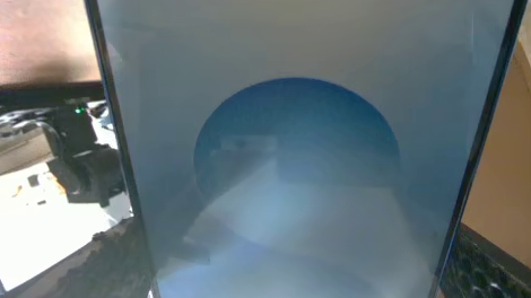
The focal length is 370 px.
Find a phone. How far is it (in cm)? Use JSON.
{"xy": [304, 29], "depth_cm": 6.7}
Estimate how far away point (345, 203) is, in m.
0.082
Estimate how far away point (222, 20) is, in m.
0.066
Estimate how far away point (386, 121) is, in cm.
7.4
